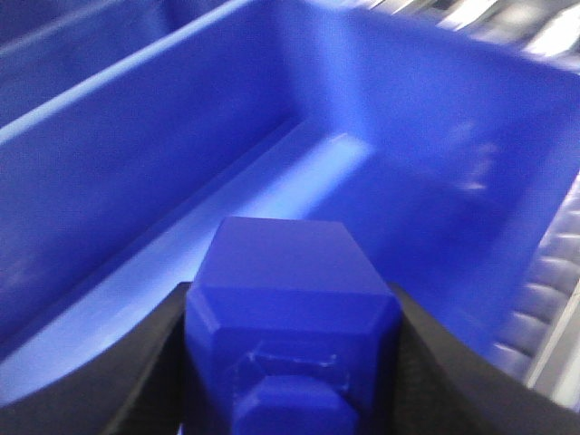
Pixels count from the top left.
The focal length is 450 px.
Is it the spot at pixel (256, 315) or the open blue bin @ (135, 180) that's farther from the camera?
The open blue bin @ (135, 180)
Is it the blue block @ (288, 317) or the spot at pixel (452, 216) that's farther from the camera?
The spot at pixel (452, 216)
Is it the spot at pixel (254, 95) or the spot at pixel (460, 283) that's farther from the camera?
The spot at pixel (254, 95)
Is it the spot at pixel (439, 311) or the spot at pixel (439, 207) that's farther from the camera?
The spot at pixel (439, 207)
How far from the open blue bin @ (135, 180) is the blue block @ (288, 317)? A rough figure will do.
369 mm
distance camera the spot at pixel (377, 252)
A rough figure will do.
427 mm
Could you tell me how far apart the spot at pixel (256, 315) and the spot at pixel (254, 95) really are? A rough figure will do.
430 mm
